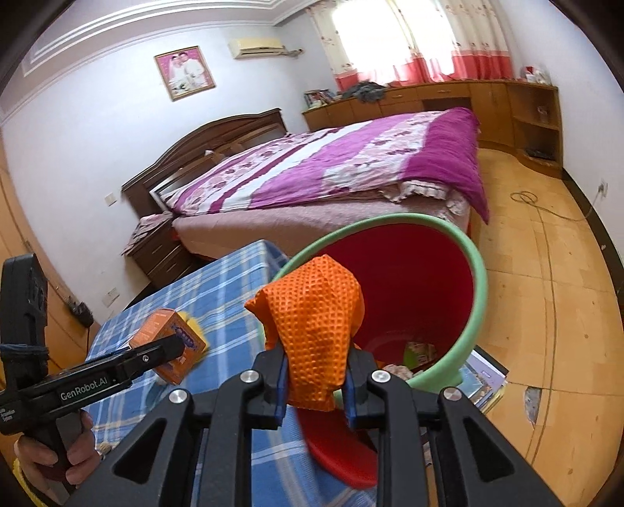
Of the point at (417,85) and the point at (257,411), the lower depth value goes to the point at (257,411).
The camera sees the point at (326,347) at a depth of 94 mm.
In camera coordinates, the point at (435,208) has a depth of 518 mm.
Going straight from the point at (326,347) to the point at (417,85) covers 3037 mm.
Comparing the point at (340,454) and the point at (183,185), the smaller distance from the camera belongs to the point at (340,454).
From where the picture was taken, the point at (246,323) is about 305 mm away.
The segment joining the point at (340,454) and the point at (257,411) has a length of 225 mm.
